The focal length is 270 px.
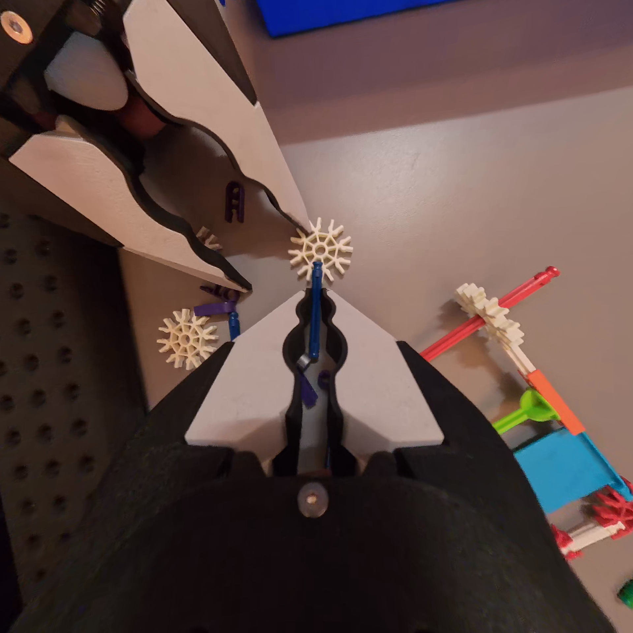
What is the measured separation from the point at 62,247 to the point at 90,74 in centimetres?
10.3

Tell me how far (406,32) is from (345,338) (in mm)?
186

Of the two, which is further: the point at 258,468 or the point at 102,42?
the point at 102,42

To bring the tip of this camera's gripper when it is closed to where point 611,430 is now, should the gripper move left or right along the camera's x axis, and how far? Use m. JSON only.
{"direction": "right", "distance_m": 0.161}

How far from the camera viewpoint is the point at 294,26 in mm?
154

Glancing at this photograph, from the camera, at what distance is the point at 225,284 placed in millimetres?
150

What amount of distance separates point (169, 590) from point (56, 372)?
177 millimetres

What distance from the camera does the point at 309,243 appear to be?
0.518 feet

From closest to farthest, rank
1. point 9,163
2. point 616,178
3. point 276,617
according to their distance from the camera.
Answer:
point 276,617 < point 9,163 < point 616,178

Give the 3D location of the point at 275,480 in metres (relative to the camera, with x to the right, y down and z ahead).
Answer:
(-0.008, 0.032, 0.052)

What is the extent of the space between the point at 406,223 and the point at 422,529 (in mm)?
147

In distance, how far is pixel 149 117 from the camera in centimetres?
12.8

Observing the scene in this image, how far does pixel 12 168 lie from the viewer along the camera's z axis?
0.091 metres

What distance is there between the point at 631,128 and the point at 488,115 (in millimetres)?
73

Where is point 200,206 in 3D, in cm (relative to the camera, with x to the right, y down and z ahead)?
(-7.3, -7.0, 16.8)

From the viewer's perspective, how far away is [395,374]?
0.267 ft

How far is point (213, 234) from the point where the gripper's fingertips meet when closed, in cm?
7.7

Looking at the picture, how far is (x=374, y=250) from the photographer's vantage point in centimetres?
15.8

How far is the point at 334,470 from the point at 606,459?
139mm

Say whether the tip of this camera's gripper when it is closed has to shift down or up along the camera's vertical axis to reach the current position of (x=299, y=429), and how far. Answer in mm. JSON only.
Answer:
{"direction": "down", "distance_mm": 48}

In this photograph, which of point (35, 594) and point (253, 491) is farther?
point (35, 594)

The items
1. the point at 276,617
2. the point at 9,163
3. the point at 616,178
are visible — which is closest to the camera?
the point at 276,617

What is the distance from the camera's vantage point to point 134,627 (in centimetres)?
3.6

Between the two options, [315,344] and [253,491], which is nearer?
[253,491]

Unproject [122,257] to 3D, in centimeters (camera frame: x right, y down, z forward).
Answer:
(-12.7, -3.8, 17.4)

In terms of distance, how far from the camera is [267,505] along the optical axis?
0.159ft

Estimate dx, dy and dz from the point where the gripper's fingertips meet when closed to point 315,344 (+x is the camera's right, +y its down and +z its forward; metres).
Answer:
(-0.001, 0.031, 0.001)
